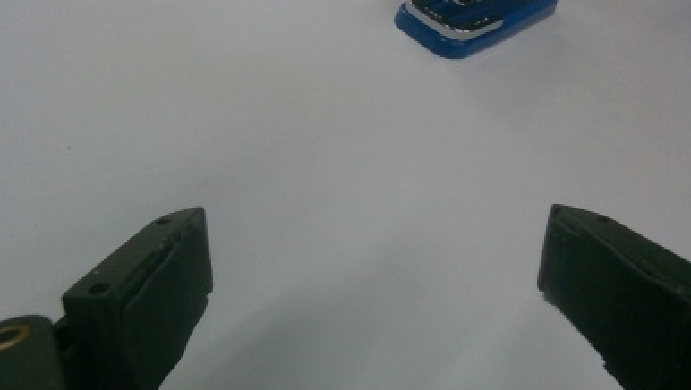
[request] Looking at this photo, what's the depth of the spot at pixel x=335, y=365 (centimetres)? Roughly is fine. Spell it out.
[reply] Thirteen centimetres.
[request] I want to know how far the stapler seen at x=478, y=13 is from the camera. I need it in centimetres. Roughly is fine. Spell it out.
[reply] Twenty-five centimetres.
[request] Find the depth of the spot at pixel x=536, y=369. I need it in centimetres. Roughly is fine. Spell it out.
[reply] Thirteen centimetres.
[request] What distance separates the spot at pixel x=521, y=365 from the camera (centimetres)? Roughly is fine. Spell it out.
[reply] Thirteen centimetres.
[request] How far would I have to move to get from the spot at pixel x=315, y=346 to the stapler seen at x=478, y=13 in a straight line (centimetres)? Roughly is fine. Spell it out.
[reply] Twenty-three centimetres.
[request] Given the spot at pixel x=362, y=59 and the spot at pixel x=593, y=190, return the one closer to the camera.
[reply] The spot at pixel x=593, y=190.
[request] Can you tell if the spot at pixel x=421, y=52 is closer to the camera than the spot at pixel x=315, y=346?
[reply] No.
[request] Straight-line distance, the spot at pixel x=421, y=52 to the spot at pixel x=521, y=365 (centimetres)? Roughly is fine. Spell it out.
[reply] Nineteen centimetres.
